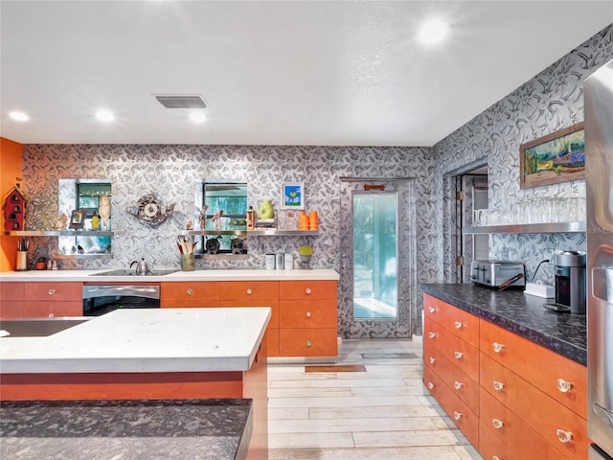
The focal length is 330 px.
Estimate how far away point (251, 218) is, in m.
3.99
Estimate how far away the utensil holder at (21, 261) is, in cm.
395.1
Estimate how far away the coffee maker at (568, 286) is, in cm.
173.1
